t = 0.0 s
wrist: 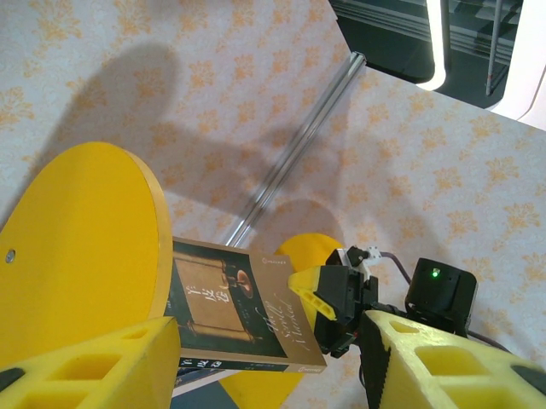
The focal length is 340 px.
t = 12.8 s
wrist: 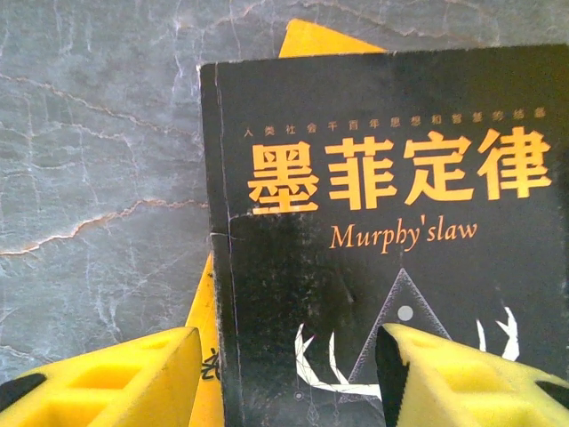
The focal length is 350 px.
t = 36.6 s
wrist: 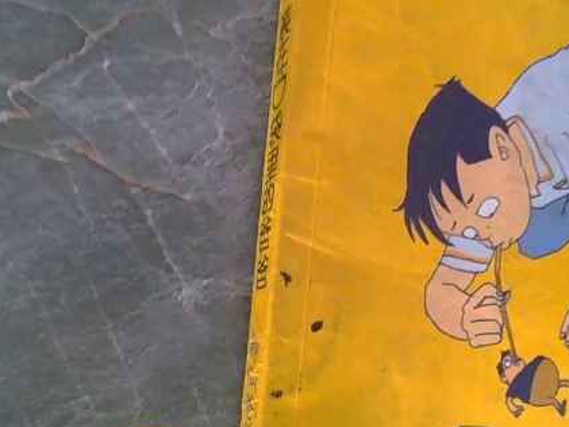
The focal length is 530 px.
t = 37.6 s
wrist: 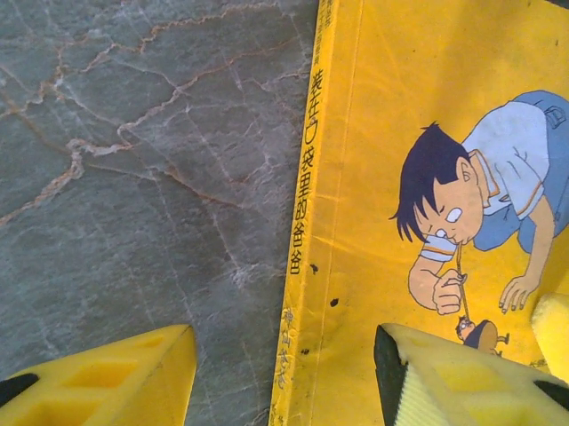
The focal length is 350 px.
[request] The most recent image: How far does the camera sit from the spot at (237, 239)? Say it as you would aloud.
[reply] one hundred one millimetres
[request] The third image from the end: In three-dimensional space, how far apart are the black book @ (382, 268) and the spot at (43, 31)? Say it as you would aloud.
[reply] one hundred seventy-nine millimetres
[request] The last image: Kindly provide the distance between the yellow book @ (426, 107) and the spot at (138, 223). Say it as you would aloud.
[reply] ninety millimetres
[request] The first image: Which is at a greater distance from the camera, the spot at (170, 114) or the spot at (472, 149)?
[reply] the spot at (472, 149)
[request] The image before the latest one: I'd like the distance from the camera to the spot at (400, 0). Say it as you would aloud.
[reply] one hundred sixteen millimetres
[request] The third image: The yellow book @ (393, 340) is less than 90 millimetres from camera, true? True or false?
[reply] false
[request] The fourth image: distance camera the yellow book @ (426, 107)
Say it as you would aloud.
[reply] one hundred six millimetres
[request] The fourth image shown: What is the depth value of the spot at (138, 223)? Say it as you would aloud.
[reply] ninety-two millimetres
